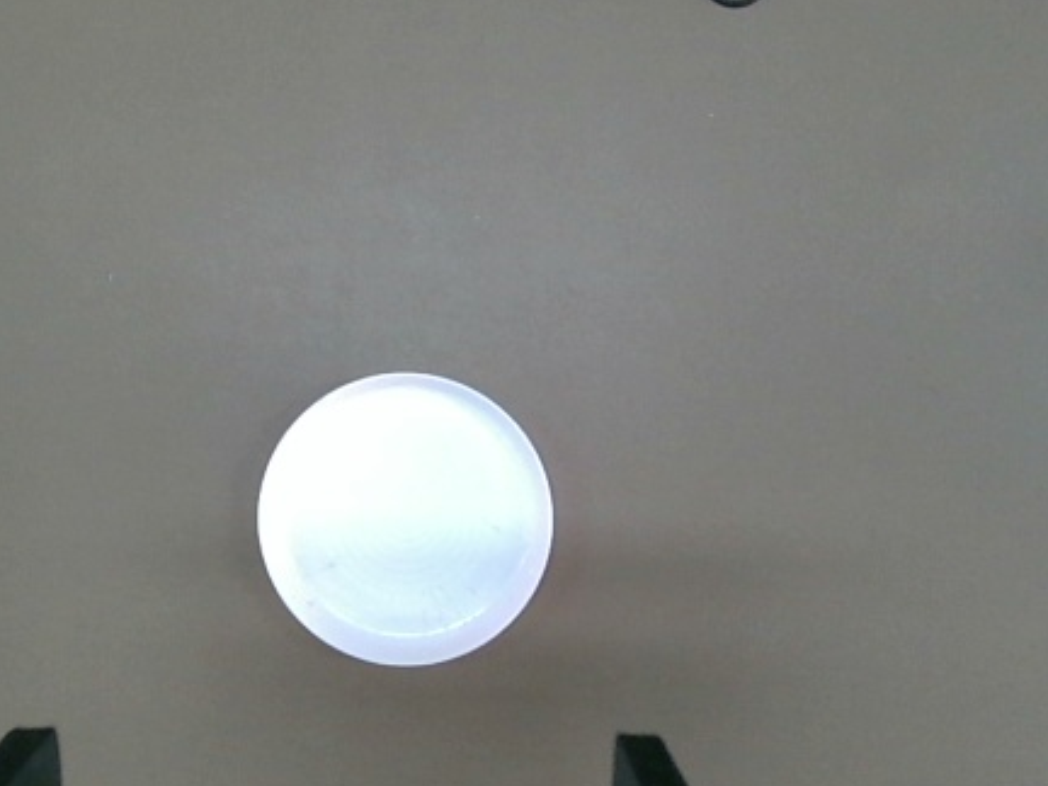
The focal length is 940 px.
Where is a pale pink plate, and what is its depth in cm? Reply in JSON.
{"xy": [406, 520], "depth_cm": 60.0}
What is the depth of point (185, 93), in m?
0.606
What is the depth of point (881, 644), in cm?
59.6
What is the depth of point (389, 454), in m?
0.598
